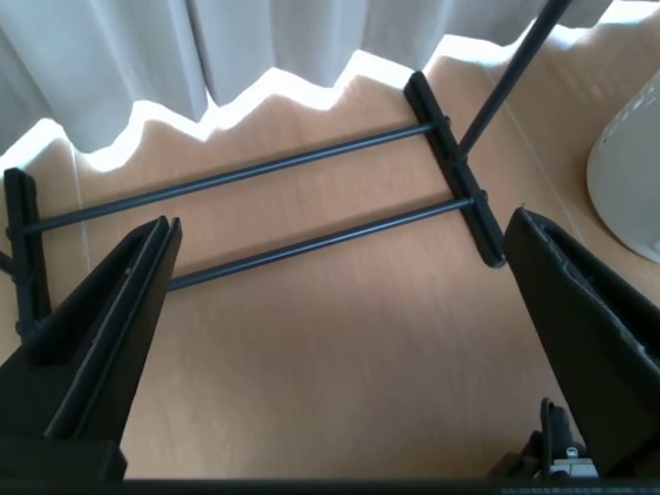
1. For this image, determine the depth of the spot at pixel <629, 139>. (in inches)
28.8 inches
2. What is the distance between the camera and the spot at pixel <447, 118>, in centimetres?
86.0 centimetres
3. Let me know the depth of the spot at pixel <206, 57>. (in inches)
27.3 inches
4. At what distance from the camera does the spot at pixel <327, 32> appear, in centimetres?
74.8 centimetres
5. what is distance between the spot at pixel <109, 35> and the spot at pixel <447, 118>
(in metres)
0.591 metres
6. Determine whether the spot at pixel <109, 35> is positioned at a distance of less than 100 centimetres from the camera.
yep
